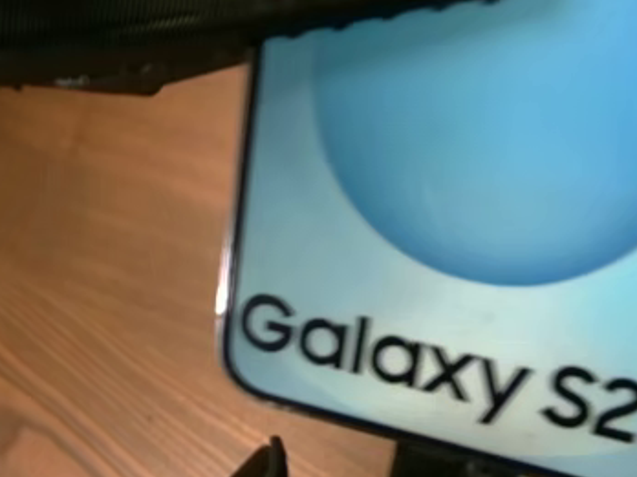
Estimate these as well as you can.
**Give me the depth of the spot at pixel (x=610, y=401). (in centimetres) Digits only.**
7.3

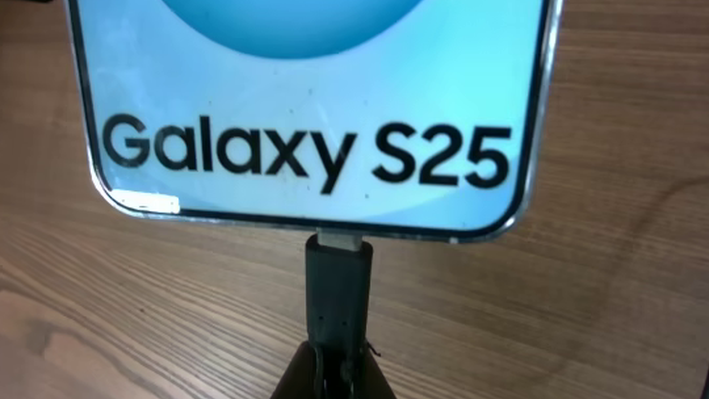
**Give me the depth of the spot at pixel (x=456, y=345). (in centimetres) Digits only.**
32.6

